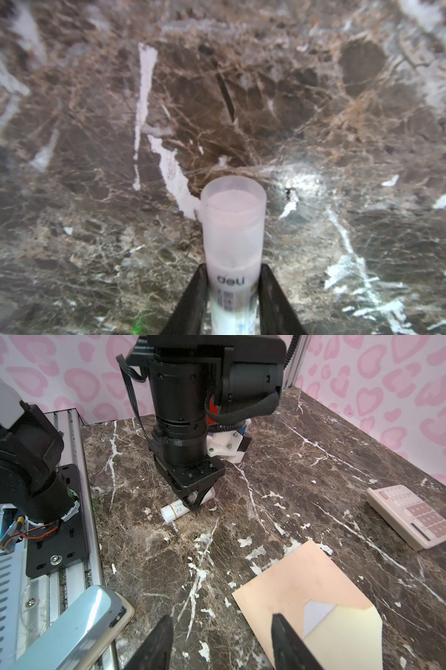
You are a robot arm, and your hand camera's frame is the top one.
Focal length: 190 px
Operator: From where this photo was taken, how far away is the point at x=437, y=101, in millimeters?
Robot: It's about 67 mm away.
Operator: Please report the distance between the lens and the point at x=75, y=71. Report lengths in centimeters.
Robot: Maybe 6.9 cm.
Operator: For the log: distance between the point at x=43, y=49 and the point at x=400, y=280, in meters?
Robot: Looks like 0.201 m.
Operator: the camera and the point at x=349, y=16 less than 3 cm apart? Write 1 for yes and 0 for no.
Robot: 0
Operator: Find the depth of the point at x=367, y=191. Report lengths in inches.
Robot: 3.3 in from the camera.
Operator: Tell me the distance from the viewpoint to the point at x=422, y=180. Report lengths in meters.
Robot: 0.080 m or so.
